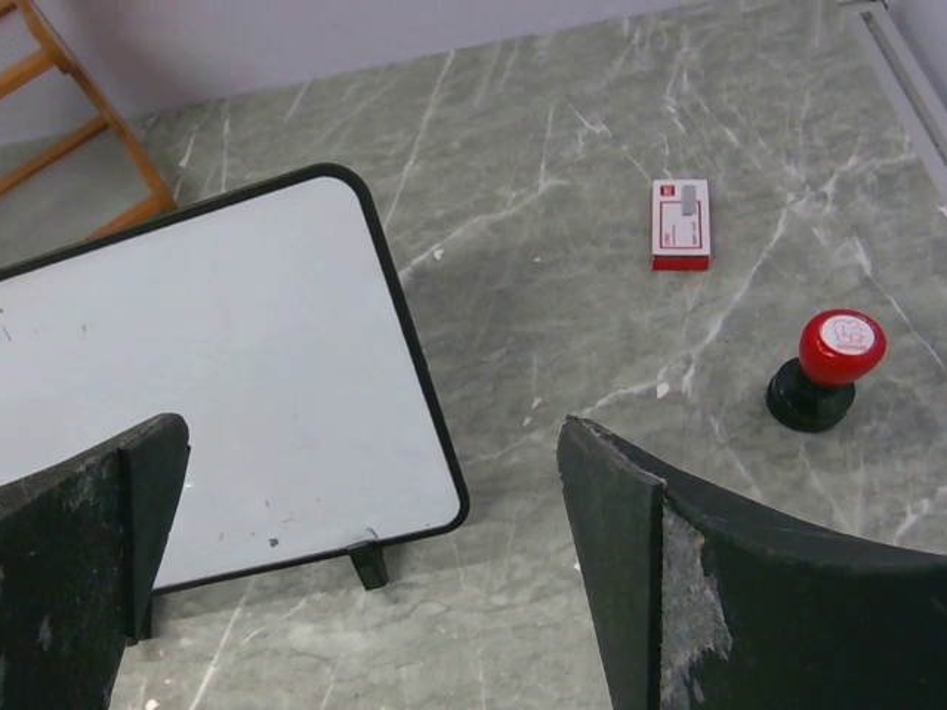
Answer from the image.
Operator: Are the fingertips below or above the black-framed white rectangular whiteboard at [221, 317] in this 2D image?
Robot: below
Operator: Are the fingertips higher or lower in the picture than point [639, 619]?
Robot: higher
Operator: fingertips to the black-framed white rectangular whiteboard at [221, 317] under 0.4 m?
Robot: yes
